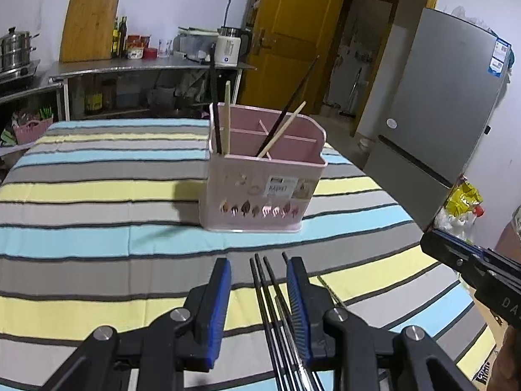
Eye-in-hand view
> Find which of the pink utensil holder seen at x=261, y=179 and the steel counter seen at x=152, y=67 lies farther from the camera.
Probably the steel counter.
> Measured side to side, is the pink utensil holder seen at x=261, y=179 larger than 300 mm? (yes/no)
no
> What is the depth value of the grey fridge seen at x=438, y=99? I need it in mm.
920 mm, roughly.
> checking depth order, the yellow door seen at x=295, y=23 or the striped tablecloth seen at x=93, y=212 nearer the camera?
The striped tablecloth sits closer.
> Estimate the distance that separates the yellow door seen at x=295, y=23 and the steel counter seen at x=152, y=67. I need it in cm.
Around 108.6 cm.
